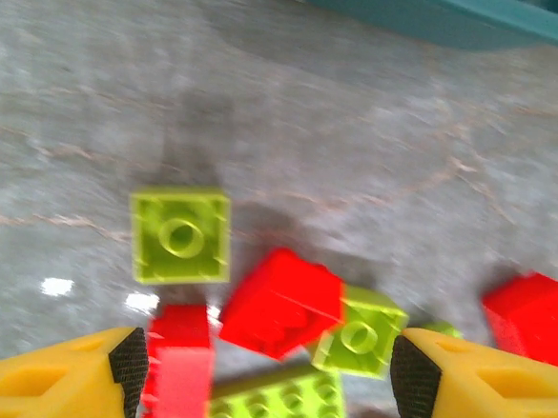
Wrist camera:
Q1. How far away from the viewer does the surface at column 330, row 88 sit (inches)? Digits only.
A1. 6.0

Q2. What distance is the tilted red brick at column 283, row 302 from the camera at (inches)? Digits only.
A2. 5.3

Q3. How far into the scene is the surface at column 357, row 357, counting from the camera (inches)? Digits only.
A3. 6.4

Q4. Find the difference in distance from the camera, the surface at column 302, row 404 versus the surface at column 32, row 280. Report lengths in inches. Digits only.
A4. 1.0

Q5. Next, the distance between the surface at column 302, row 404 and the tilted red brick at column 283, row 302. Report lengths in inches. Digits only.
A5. 2.5

